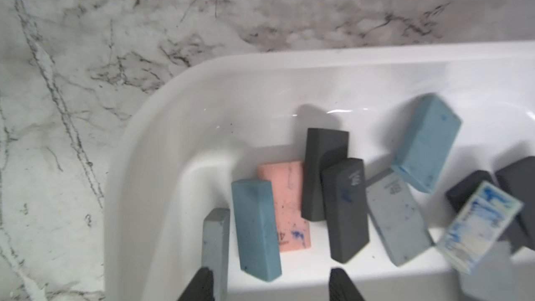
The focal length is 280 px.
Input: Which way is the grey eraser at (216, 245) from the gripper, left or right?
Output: Left, I think.
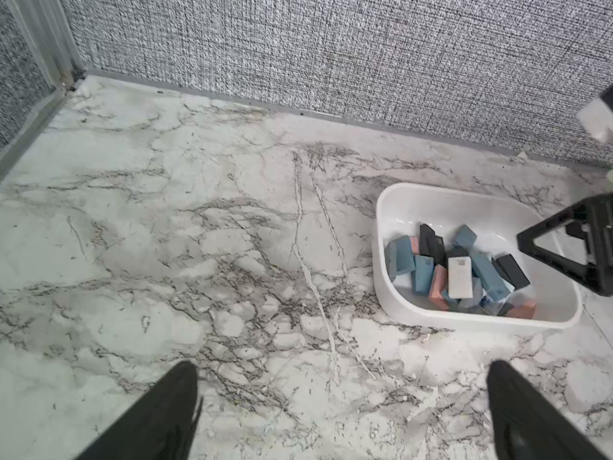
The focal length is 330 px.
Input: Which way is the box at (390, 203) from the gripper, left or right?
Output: Right, I think.
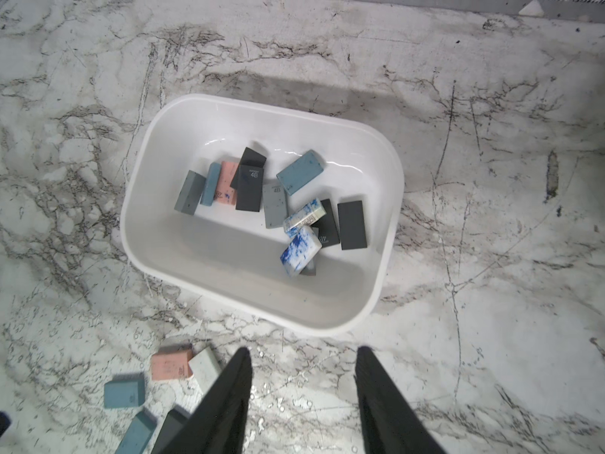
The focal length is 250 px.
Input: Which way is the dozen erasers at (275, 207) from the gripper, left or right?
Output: Left, I think.
